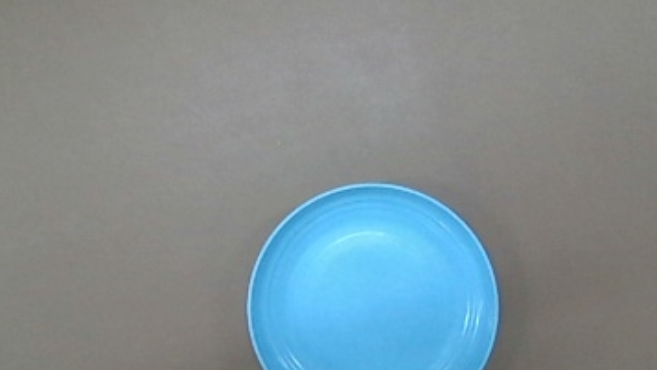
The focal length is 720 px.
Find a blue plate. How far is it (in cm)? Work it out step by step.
Position in the image: (372, 299)
Edges: (249, 308), (497, 308)
Apparent size = 497 − 249 = 248 px
Real size ≈ 19.5 cm
Depth = focal length × real size ÷ apparent size = 720 × 19.5 ÷ 248 = 56.6 cm
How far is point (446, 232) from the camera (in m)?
0.568
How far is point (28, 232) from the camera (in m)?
0.589
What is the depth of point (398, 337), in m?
0.576
